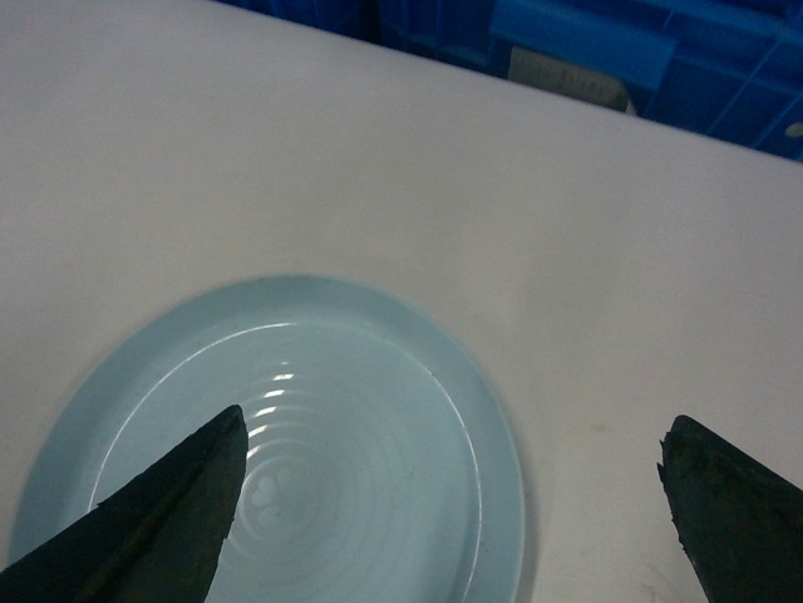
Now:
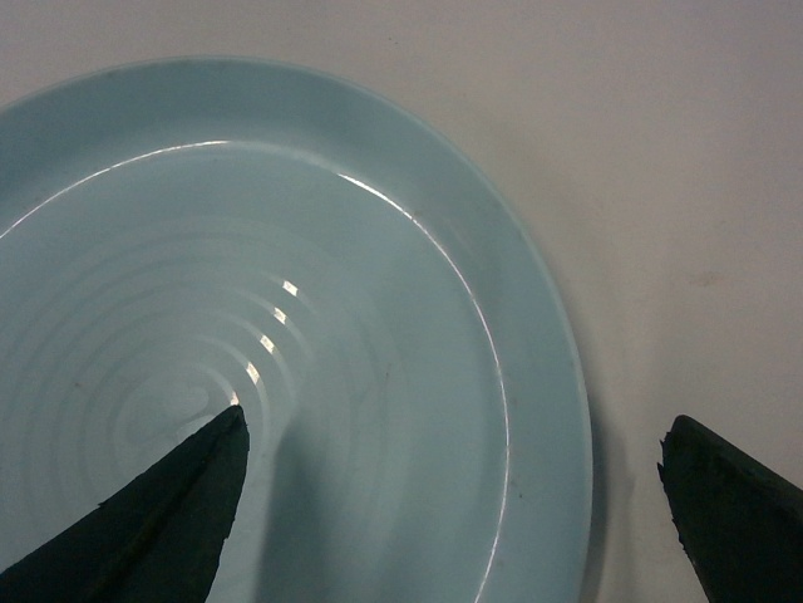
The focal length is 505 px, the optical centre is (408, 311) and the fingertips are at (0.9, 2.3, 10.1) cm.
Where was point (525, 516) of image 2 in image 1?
[487, 564]
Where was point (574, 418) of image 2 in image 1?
[516, 507]
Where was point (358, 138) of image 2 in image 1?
[401, 327]
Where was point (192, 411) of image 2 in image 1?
[293, 488]
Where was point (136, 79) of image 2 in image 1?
[275, 283]
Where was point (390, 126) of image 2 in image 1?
[423, 325]
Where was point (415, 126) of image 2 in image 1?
[438, 327]
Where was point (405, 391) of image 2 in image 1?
[422, 484]
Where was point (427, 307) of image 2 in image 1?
[437, 432]
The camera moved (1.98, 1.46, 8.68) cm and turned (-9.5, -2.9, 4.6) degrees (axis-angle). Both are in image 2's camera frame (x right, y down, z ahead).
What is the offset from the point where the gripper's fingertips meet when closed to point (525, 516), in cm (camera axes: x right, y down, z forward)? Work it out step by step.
In image 1: (487, 564)
Lens distortion: small
Corrected for the turn = (487, 564) rotated by (9.5, 2.9, -4.6) degrees = (523, 461)
Disparity in y = 461 - 516 = -55 px
Pixels from centre = 461 - 311 = 150 px
Depth = (focal length × move down - pixels from centre × move ahead) / disparity = (505 × 1.46 - 150 × 8.68) / (-55) = (737.3 - 1302) / (-55) = -564.7 / (-55) = 10.3 cm
Right of the camera = (x - centre x) × depth / focal length = (525 - 408) × 10.3 / 505 = 2.4 cm
Down from the camera = (y - centre y) × depth / focal length = (516 - 311) × 10.3 / 505 = 4.2 cm
Offset = (right, down, depth) - fingertips = (2.4, 4.2, 10.3) - (0.9, 2.3, 10.1) = (1.5, 1.9, 0.2) cm
Would the fingertips close on that exact spot? maybe
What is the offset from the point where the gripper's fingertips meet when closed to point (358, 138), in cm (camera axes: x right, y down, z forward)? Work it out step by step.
In image 1: (401, 327)
Lens distortion: small
Corrected for the turn = (401, 327) rotated by (9.5, 2.9, -4.6) degrees = (425, 242)
Disparity in y = 242 - 138 = 104 px
Pixels from centre = 242 - 311 = -69 px
Depth = (focal length × move down - pixels from centre × move ahead) / disparity = (505 × 1.46 - (-69) × 8.68) / 104 = (737.3 - (-598.92)) / 104 = 1336.22 / 104 = 12.8 cm
Right of the camera = (x - centre x) × depth / focal length = (358 - 408) × 12.8 / 505 = -1.3 cm
Down from the camera = (y - centre y) × depth / focal length = (138 - 311) × 12.8 / 505 = -4.4 cm
Offset = (right, down, depth) - fingertips = (-1.3, -4.4, 12.8) - (0.9, 2.3, 10.1) = (-2.2, -6.7, 2.7) cm
Would the fingertips close on that exact spot? no
